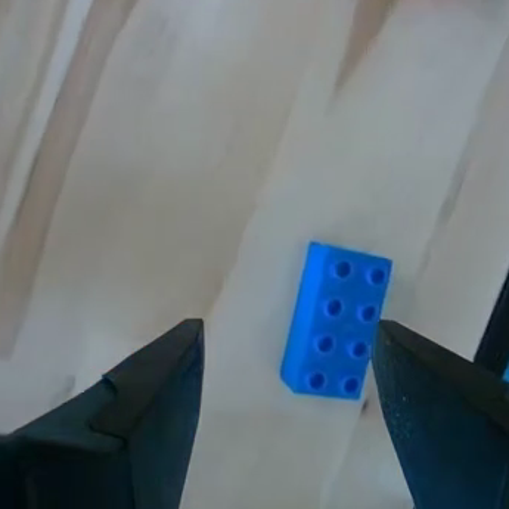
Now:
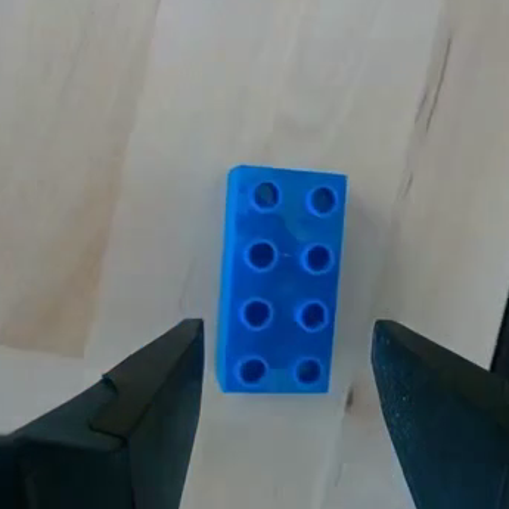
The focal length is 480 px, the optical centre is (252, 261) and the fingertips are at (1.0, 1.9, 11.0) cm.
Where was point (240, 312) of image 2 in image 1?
[314, 342]
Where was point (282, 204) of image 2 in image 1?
[352, 276]
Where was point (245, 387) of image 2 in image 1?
[311, 391]
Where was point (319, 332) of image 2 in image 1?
[361, 360]
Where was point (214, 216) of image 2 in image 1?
[299, 272]
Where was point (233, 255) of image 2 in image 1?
[315, 305]
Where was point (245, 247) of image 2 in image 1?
[324, 301]
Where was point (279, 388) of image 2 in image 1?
[331, 394]
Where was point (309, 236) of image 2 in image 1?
[365, 299]
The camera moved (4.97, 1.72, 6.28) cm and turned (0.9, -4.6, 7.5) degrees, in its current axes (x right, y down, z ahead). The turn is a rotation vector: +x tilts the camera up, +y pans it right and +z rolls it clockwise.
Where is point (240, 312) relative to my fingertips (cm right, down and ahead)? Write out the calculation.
Same point in image 1: (314, 342)
Lens distortion: small
Without the rotation = (314, 342) rotated by (-0.9, 4.6, -7.5) degrees = (365, 340)
Disparity in x = 365 - 240 = 125 px
Pixels from centre = 365 - 252 = 113 px
Depth = (focal length * move right - pixels from centre * move ahead) / disparity = (480 * 4.97 - 113 * 6.28) / 125 = (2385.6 - 709.64) / 125 = 1675.96 / 125 = 13.4 cm
Right of the camera = (x - centre x) * depth / focal length = (240 - 252) * 13.4 / 480 = -0.3 cm
Down from the camera = (y - centre y) * depth / focal length = (312 - 261) * 13.4 / 480 = 1.4 cm
From the fingertips = (right, down, depth) - fingertips = (-0.3, 1.4, 13.4) - (1.0, 1.9, 11.0) = (-1.3, -0.5, 2.4) cm
Would the fingertips close on that exact spot? no
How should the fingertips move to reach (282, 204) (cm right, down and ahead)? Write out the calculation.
Same point in image 1: (352, 276)
Lens distortion: small
Without the rotation = (352, 276) rotated by (-0.9, 4.6, -7.5) degrees = (395, 268)
Disparity in x = 395 - 282 = 113 px
Pixels from centre = 395 - 252 = 143 px
Depth = (focal length * move right - pixels from centre * move ahead) / disparity = (480 * 4.97 - 143 * 6.28) / 113 = (2385.6 - 898.04) / 113 = 1487.56 / 113 = 13.2 cm
Right of the camera = (x - centre x) * depth / focal length = (282 - 252) * 13.2 / 480 = 0.8 cm
Down from the camera = (y - centre y) * depth / focal length = (204 - 261) * 13.2 / 480 = -1.6 cm
From the fingertips = (right, down, depth) - fingertips = (0.8, -1.6, 13.2) - (1.0, 1.9, 11.0) = (-0.2, -3.5, 2.2) cm
Would the fingertips close on that exact spot? no
